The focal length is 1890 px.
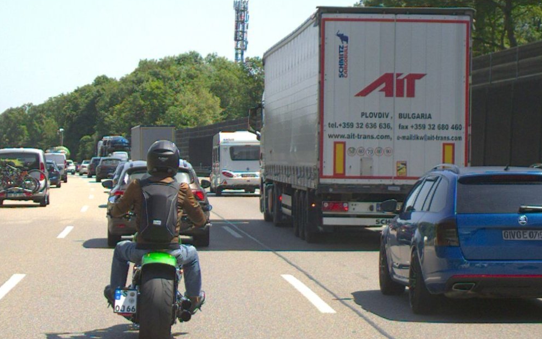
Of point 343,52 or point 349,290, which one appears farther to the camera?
point 343,52

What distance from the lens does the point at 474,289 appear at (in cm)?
1734

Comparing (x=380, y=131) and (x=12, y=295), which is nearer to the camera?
(x=12, y=295)

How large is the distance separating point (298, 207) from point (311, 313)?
22.8 metres

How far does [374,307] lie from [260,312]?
132 centimetres

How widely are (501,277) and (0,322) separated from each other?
462cm

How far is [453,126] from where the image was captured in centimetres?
3114

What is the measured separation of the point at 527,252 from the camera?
17.3 meters

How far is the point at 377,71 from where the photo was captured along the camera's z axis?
31026 mm

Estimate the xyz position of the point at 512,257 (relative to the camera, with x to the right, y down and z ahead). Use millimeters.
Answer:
(2210, 805, 17336)

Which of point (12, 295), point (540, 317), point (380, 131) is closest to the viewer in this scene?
point (540, 317)

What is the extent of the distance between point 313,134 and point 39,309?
17690 millimetres

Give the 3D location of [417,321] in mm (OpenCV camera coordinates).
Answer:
(1396, 1434, 17964)

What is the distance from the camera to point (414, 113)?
1225 inches

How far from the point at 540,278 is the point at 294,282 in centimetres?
648

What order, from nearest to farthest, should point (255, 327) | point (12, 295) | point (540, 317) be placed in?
point (255, 327) → point (540, 317) → point (12, 295)

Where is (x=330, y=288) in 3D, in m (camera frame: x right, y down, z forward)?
(0.70, 1.39, 22.22)

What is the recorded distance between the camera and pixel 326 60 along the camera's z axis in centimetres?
3340

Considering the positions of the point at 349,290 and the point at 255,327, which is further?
the point at 349,290

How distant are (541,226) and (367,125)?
13.9 metres

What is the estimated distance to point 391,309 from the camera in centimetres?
1940

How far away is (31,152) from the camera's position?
190 feet

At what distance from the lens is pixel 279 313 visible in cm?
1850
